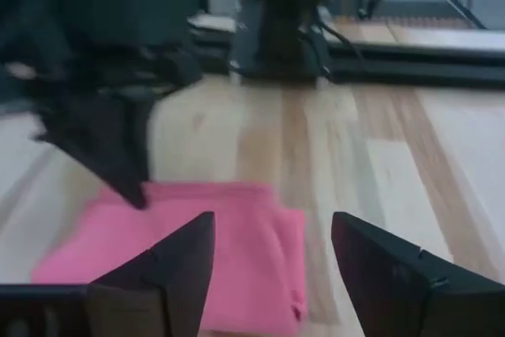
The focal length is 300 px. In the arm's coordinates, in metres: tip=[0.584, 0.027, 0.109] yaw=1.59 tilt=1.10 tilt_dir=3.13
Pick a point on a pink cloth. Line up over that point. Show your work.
Pink cloth: pixel (255, 304)
Going straight down, the gripper lands at: (254, 314)
Error right in the picture: about 0.000 m
Error up in the picture: about 0.006 m
Picture right, in the arm's axes = (cos(yaw), sin(yaw)) = (cos(1.59), sin(1.59)) = (-0.019, 1.000)
Picture up, in the arm's axes = (-sin(yaw), cos(yaw)) = (-1.000, -0.019)
Move = error right * picture right + error up * picture up = 0.000 * (-0.019, 1.000) + 0.006 * (-1.000, -0.019) = (-0.006, 0.000) m
New position = tip + move = (0.584, 0.027) + (-0.006, 0.000) = (0.578, 0.027) m
Distance to move = sqrt((-0.006)^2 + 0.000^2) = 0.006 m
Lined up before the move (within 0.02 m)? 0.006 < 0.02, so yes
